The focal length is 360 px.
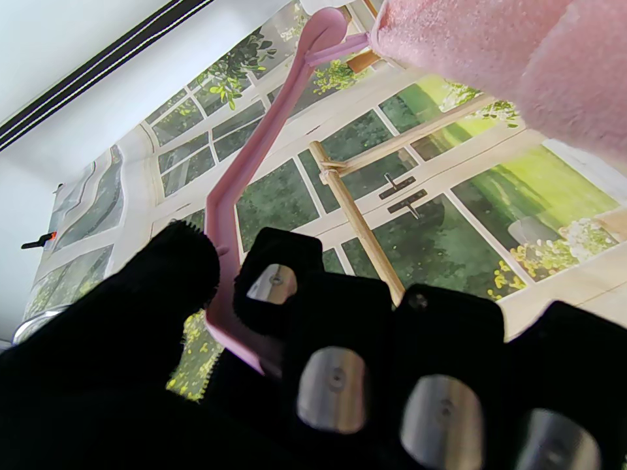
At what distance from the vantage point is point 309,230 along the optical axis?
2.168ft

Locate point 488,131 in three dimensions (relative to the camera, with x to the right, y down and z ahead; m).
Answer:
(0.321, -0.190, 0.667)

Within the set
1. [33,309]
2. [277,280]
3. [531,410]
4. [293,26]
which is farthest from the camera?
[293,26]

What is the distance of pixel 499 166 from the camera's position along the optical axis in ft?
2.03

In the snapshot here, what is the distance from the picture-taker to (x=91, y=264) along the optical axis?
2.603 feet

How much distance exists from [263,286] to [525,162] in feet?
2.13

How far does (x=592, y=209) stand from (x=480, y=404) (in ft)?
1.96

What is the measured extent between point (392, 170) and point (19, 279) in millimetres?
1223

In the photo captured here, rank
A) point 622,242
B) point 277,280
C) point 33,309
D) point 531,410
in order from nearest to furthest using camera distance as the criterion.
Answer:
point 531,410
point 277,280
point 622,242
point 33,309

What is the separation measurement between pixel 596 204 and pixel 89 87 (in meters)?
1.16

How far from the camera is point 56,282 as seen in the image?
2.594 ft

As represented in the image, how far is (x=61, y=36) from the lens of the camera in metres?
0.85

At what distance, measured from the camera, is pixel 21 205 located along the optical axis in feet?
3.35

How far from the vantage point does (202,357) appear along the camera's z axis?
21.53 inches

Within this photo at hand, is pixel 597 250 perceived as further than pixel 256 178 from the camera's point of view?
No

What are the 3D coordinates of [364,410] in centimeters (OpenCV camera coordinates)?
(0.9, 3.1, 6.3)

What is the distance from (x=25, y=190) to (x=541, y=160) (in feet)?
4.22

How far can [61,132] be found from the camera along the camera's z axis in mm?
980

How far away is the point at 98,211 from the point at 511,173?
941 mm

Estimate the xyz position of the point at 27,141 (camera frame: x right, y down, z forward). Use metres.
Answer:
(-0.790, -0.256, 0.948)

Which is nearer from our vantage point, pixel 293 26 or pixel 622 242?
pixel 622 242

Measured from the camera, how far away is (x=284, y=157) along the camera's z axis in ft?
2.61
